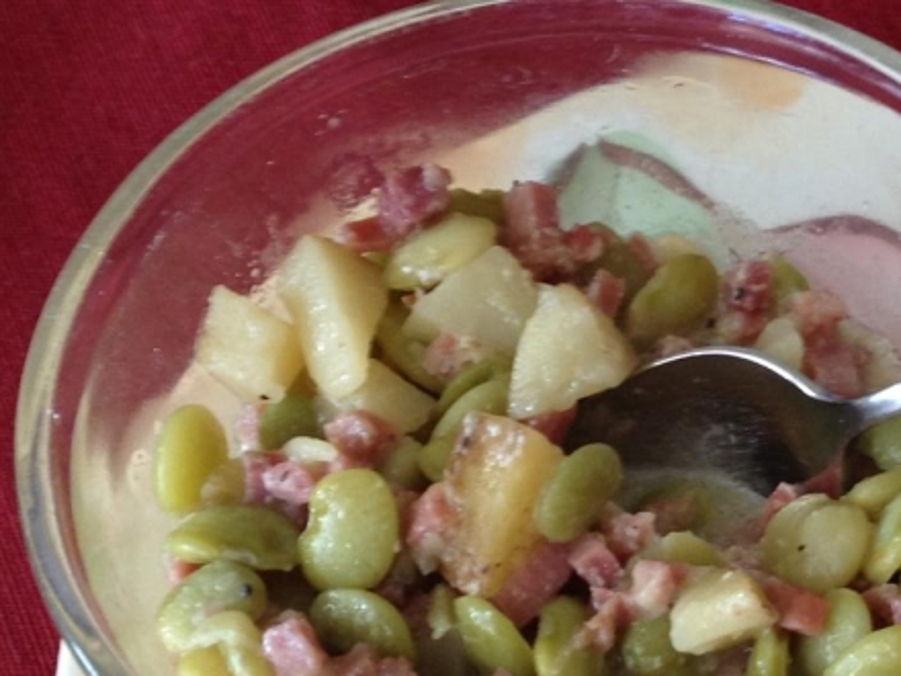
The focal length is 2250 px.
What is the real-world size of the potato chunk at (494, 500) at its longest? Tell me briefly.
It comes to about 2.3cm.
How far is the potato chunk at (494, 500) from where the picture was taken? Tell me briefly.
About 29.9cm from the camera.
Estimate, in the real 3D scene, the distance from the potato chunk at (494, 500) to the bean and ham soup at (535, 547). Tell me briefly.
About 1.0cm apart.
